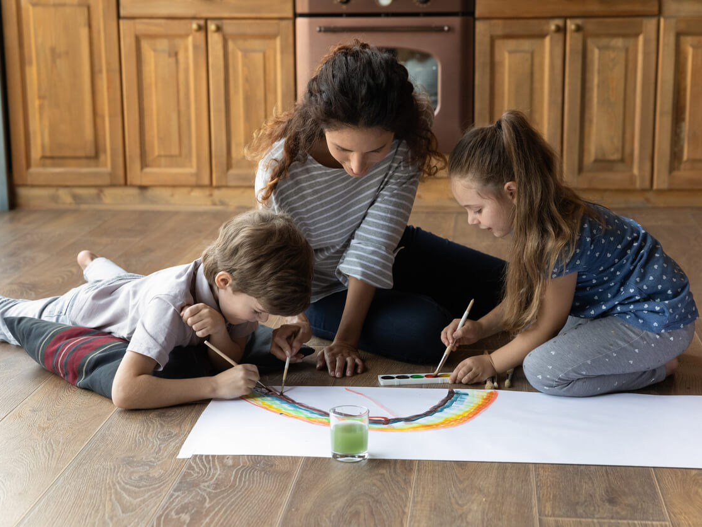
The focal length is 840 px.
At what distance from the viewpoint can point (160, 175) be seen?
11.1 feet

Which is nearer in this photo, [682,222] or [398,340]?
[398,340]

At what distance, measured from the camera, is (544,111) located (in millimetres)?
3213

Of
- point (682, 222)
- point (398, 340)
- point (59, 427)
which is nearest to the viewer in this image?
point (59, 427)

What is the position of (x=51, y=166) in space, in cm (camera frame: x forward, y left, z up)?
(341, 121, 39)

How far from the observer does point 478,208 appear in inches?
58.8

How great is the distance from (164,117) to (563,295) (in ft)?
7.25

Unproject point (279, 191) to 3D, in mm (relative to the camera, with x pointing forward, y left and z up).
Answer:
(1772, 150, 152)

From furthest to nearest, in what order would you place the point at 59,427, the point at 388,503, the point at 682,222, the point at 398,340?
the point at 682,222, the point at 398,340, the point at 59,427, the point at 388,503

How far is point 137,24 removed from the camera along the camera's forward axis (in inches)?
128

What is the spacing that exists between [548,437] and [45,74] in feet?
8.76

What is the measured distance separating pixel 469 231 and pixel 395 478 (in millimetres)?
1857

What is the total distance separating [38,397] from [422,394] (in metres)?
0.71

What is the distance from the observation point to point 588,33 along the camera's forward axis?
10.3ft

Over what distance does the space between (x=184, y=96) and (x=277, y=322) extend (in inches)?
61.5

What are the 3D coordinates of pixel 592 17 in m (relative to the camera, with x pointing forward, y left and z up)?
(3.12, -0.90, 0.91)

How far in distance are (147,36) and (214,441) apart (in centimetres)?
232

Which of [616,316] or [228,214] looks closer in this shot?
[616,316]

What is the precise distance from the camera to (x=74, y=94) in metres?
3.32

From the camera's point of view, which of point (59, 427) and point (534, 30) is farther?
point (534, 30)

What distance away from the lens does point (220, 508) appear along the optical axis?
3.78 ft

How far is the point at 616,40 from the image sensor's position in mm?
3141

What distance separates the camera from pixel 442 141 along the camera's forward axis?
321 cm
